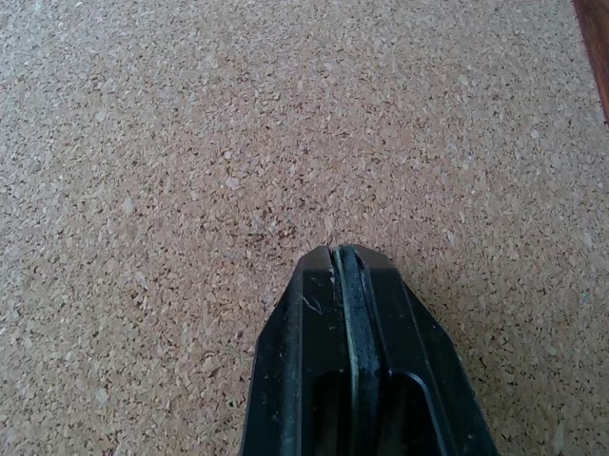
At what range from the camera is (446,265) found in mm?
105

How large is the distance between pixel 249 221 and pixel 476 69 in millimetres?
97

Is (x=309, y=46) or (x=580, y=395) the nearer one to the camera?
(x=580, y=395)

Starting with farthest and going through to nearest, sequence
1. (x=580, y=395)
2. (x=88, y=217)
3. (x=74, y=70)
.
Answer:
1. (x=74, y=70)
2. (x=88, y=217)
3. (x=580, y=395)

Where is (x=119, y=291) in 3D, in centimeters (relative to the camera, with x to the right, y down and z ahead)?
(-5.2, 1.7, 10.4)

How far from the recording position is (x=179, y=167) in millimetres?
120

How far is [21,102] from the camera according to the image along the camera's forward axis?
0.435ft

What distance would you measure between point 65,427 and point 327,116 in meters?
0.115

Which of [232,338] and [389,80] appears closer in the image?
[232,338]

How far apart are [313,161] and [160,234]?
0.052 meters

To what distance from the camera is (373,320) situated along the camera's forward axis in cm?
6.7

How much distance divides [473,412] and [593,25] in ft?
0.495

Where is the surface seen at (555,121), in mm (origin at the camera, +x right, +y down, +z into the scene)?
(83, -36, 124)

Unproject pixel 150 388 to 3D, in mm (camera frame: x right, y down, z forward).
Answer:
(-39, 40, 95)

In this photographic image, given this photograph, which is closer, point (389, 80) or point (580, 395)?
point (580, 395)

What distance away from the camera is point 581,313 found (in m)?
0.099

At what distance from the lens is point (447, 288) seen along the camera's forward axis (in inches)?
4.06

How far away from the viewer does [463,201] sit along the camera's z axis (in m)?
0.113

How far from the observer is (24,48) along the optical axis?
5.63 inches

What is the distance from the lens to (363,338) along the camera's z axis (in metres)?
0.064

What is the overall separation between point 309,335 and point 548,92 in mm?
124

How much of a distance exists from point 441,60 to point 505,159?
45 mm

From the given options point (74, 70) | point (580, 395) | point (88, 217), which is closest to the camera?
point (580, 395)
